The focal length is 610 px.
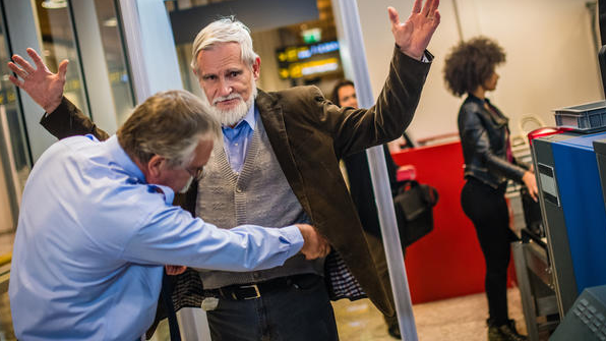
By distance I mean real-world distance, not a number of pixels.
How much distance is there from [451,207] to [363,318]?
1692 mm

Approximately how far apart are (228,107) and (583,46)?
5.39 metres

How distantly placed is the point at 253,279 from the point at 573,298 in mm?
1126

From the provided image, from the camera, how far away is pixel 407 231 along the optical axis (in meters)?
3.59

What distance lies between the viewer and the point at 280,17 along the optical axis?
2.75 meters

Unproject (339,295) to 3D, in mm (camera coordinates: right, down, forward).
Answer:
(117, 406, 1985)

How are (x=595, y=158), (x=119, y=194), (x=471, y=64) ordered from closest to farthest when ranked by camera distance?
(x=119, y=194), (x=595, y=158), (x=471, y=64)

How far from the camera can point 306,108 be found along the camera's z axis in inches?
76.6

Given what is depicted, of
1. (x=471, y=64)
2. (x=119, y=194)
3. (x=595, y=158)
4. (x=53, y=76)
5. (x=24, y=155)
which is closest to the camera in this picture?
(x=119, y=194)

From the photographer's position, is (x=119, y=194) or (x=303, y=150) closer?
(x=119, y=194)

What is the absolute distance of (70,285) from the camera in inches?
56.9

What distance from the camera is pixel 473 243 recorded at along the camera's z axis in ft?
15.7

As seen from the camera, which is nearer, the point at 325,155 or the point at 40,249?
the point at 40,249

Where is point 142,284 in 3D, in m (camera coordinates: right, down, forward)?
(-0.41, 0.29, 1.58)

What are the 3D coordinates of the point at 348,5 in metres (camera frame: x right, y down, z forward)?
(0.16, -0.60, 2.25)

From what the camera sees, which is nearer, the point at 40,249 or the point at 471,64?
the point at 40,249

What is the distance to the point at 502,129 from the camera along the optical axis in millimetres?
3583

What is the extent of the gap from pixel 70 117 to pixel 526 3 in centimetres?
538

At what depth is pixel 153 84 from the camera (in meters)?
2.44

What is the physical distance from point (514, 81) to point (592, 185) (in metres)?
4.65

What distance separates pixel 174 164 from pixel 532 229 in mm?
2144

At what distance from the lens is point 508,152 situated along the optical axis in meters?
3.70

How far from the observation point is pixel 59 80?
6.80 feet
